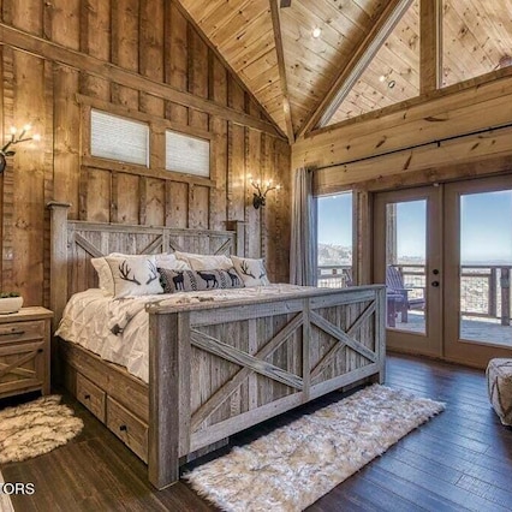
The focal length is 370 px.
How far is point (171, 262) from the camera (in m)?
3.865
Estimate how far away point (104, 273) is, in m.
3.352
